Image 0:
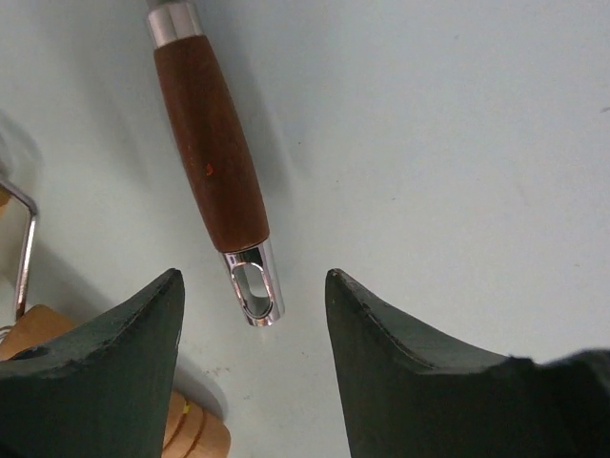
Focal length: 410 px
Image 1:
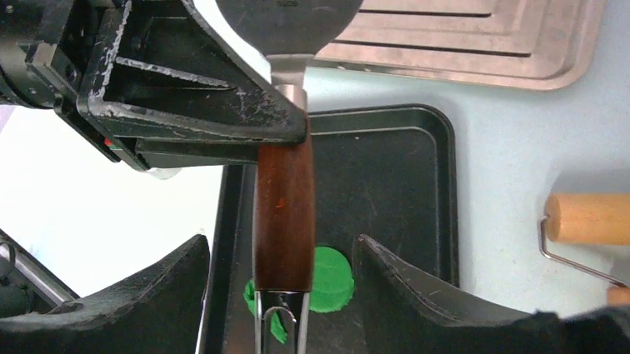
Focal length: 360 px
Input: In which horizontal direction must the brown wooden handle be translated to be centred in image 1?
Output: left
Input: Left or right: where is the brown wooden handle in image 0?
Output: left
